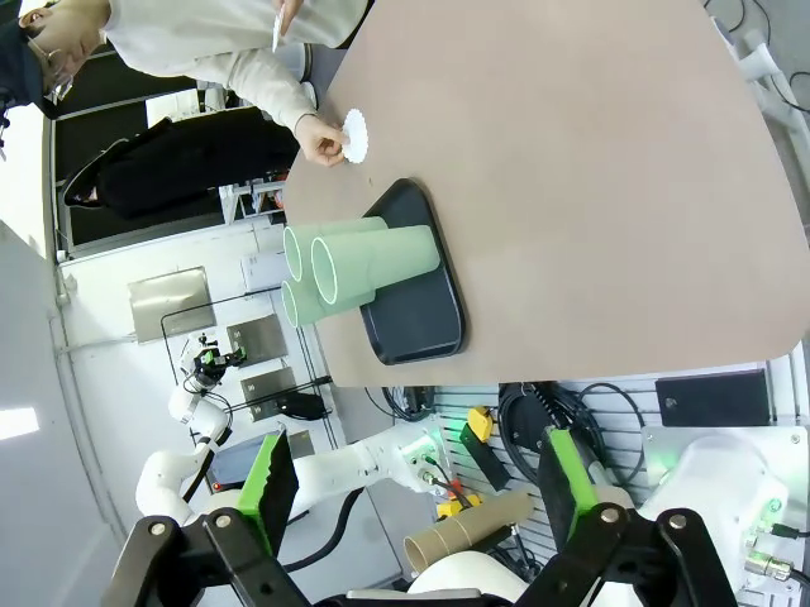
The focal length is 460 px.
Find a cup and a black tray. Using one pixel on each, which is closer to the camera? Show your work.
Cup: at (352, 264), depth ≈ 54.6 cm
Black tray: at (414, 321), depth ≈ 73.9 cm
Compare the depths: 54.6 < 73.9
Closer: cup
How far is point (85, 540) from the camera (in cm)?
259.5
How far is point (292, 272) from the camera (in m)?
0.721
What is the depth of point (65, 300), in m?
3.509
